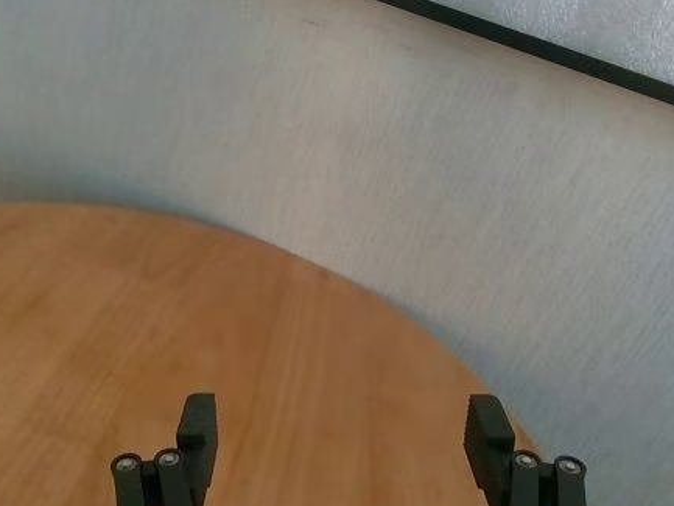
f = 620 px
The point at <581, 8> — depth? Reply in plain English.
Measured from the camera, the point at <581, 8> is 41.3 cm away.
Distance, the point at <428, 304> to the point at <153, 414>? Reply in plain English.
The direct distance between the point at <428, 304> and the point at <153, 414> works out to 27.8 cm.
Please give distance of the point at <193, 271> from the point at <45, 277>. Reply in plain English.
The distance of the point at <193, 271> from the point at <45, 277> is about 11.7 cm.
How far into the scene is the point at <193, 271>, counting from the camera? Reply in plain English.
The camera sees the point at <193, 271> at a depth of 51.1 cm.
